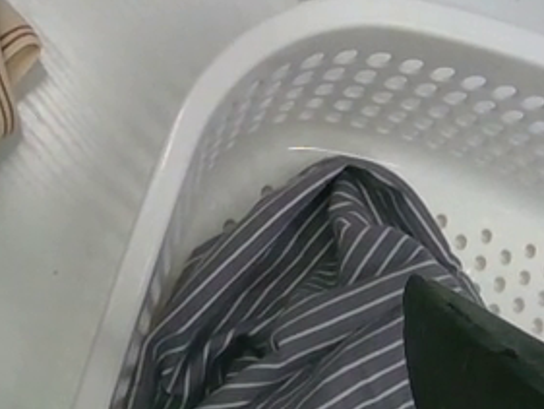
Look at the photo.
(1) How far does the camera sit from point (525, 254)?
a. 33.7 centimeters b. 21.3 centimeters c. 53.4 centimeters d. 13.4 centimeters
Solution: a. 33.7 centimeters
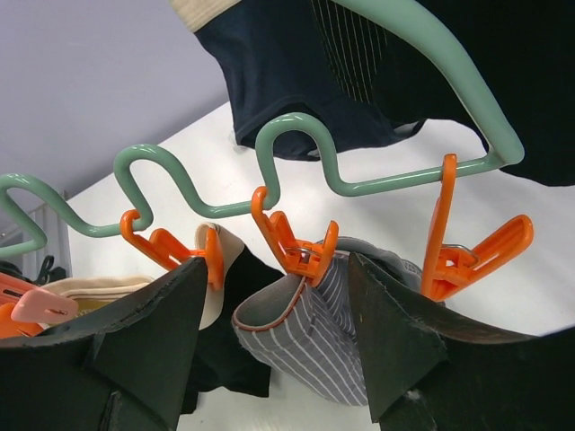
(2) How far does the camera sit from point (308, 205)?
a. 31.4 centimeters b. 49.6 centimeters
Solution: b. 49.6 centimeters
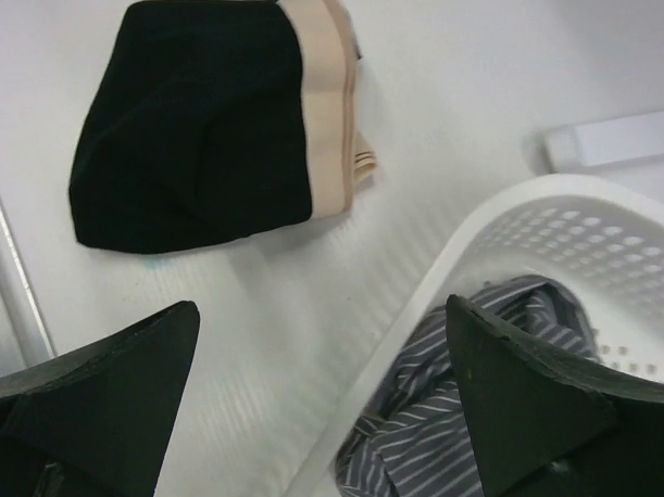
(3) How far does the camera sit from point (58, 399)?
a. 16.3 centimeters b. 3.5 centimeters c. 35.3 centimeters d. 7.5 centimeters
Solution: d. 7.5 centimeters
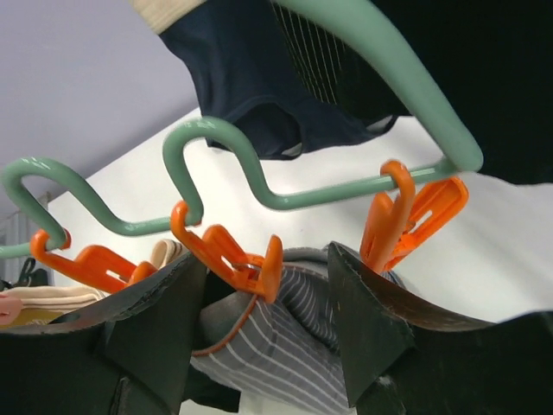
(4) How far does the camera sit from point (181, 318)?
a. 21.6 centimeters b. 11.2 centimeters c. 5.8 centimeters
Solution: b. 11.2 centimeters
